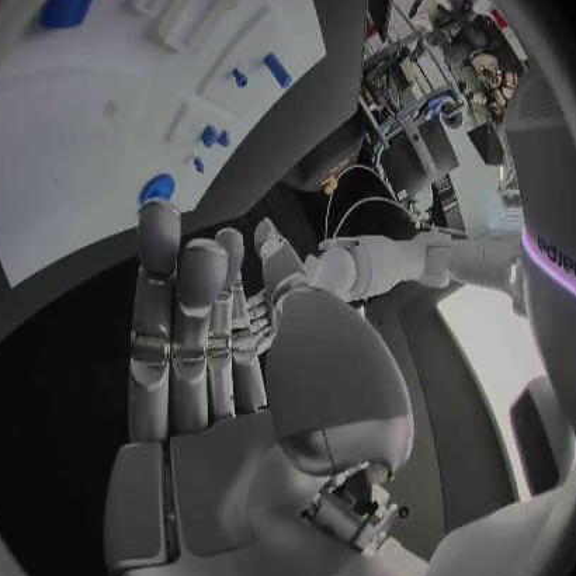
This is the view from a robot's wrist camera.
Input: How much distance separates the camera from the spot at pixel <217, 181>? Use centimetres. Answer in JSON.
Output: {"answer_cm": 40.1}
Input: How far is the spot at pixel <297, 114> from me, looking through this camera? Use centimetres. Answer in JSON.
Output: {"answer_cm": 36.6}
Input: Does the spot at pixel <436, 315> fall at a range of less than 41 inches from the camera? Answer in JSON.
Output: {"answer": false}
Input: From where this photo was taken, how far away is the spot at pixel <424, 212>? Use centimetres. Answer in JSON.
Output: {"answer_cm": 187.2}
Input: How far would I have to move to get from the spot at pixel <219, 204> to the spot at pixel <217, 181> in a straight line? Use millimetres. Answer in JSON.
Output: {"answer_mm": 137}
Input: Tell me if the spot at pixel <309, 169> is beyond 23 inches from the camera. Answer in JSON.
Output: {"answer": true}
